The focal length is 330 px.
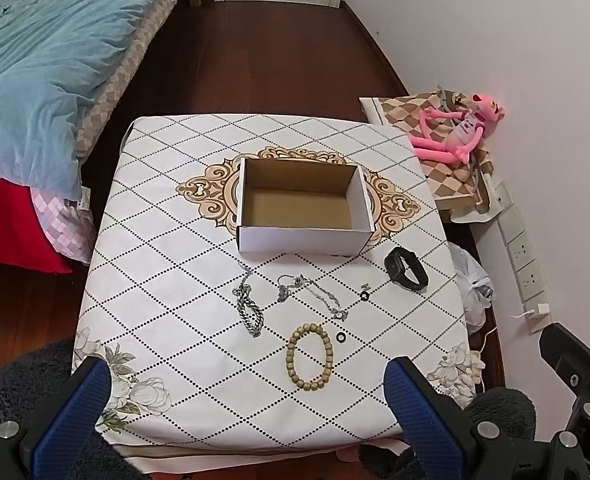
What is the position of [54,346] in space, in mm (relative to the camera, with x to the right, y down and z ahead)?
(-339, 150, 364)

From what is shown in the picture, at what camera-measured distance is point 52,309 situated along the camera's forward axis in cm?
77.8

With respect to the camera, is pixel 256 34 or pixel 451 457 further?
pixel 256 34

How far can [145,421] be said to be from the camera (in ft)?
1.069

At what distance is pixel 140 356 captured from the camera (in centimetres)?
37.1

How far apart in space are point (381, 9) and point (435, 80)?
0.756 m

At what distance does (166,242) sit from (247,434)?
0.289 m

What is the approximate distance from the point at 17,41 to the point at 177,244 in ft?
2.928

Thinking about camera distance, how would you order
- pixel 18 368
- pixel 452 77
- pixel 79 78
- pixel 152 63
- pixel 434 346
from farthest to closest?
1. pixel 152 63
2. pixel 452 77
3. pixel 79 78
4. pixel 434 346
5. pixel 18 368

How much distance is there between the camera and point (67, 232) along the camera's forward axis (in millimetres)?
545

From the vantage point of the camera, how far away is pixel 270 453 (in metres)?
0.365

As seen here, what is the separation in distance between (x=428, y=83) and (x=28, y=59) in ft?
4.542

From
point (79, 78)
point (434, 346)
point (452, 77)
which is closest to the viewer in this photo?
point (434, 346)

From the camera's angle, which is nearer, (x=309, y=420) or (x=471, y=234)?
(x=309, y=420)

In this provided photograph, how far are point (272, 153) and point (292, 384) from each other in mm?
385

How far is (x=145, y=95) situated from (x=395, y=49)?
1251mm

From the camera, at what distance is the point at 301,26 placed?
183.8 centimetres

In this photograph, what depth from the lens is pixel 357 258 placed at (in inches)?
19.41

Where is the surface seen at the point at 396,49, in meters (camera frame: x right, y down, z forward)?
(0.555, -0.978, 1.466)

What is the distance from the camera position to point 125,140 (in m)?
0.568

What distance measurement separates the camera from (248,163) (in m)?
0.474

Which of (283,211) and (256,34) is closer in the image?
(283,211)

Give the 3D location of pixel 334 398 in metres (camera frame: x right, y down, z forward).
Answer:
(0.055, 0.197, 0.386)
